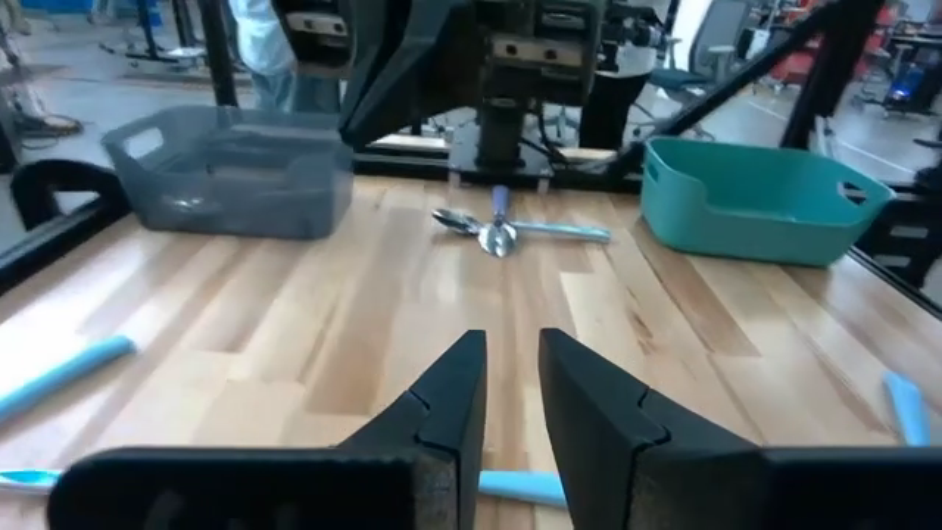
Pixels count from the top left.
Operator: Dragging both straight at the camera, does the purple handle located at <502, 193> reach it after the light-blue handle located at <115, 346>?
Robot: Yes.
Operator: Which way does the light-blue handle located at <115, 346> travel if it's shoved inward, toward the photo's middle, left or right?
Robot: Right.
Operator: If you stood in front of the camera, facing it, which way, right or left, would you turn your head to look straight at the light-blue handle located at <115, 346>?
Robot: Right.
